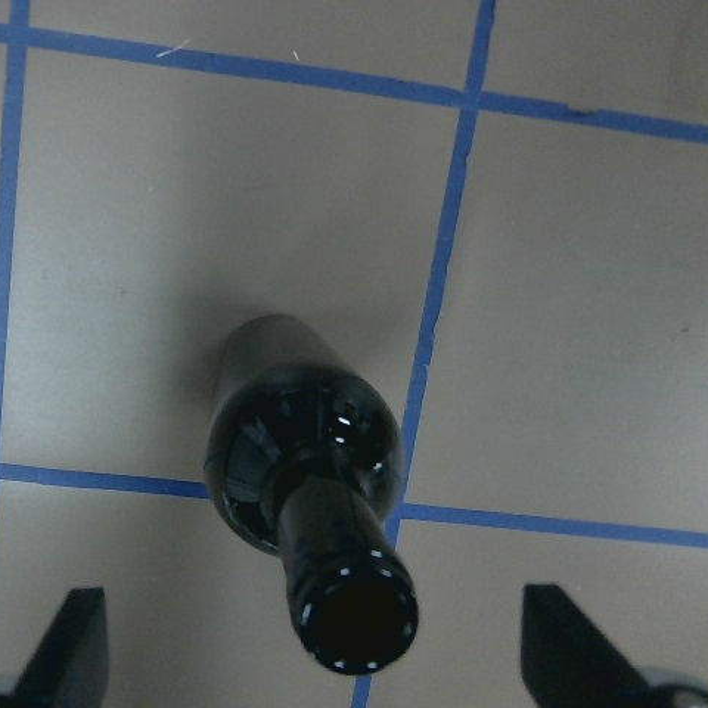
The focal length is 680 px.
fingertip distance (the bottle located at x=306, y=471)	5.6 centimetres
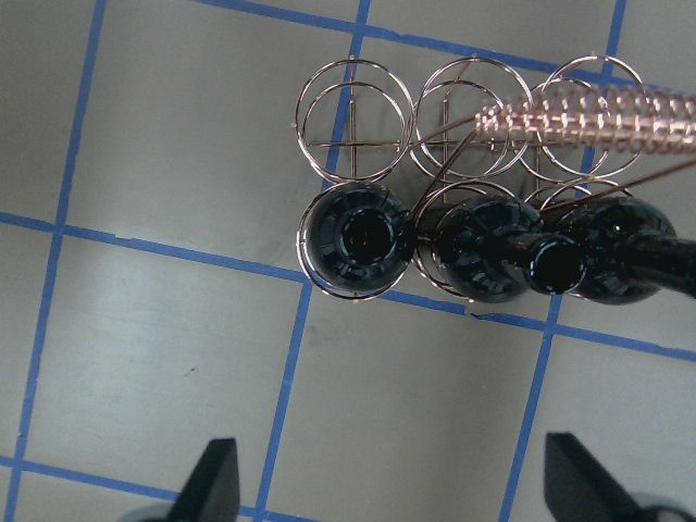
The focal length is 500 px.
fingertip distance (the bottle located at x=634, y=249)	20.6 centimetres
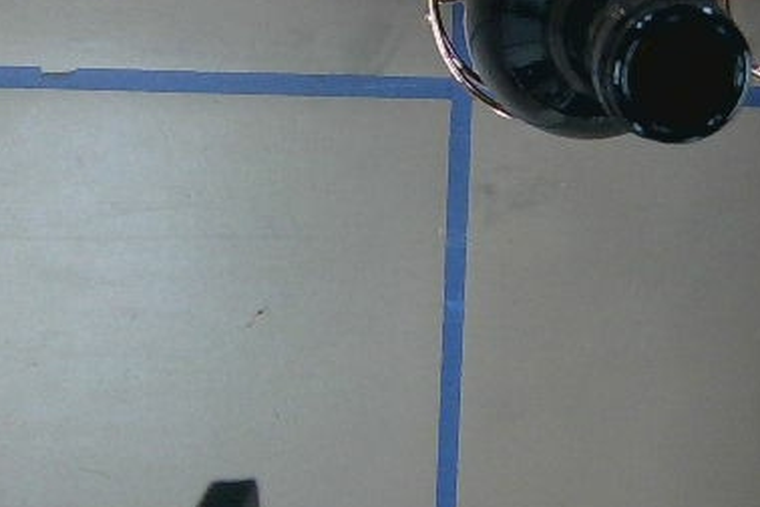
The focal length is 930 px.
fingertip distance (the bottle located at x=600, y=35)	8.8 centimetres
